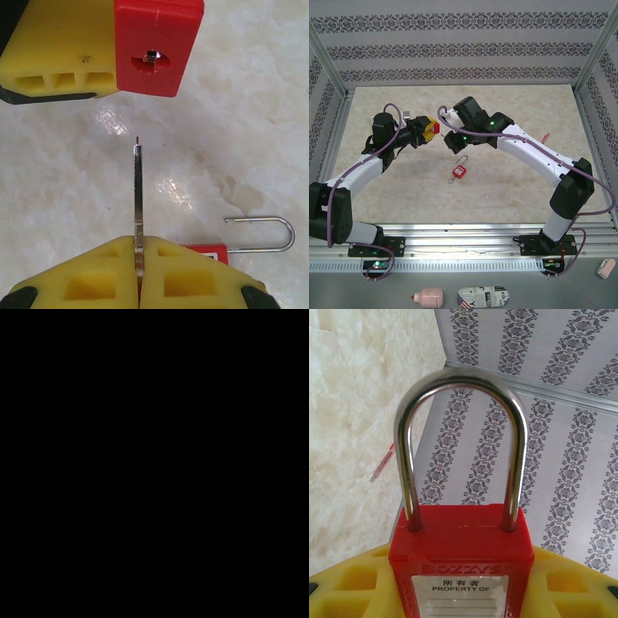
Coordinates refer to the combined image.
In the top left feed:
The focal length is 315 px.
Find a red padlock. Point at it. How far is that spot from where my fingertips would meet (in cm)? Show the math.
Where the fingertips would meet: pixel (135, 253), depth ≈ 9.3 cm
Red padlock: pixel (159, 24), depth ≈ 7.3 cm
Forward = object depth - fingertip depth = 7.3 - 9.3 = -2.0 cm
Right of the fingertips ≈ 0.5 cm
Down from the fingertips ≈ -6.1 cm
Straight-line distance = √(forward² + right² + down²) = √((-2.0)² + 0.5² + (-6.1)²) = 6.4 cm
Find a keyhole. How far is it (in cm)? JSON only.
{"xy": [151, 59], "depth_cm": 8.7}
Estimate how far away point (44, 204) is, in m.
0.327
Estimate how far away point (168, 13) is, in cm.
7.0
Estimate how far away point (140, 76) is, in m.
0.093
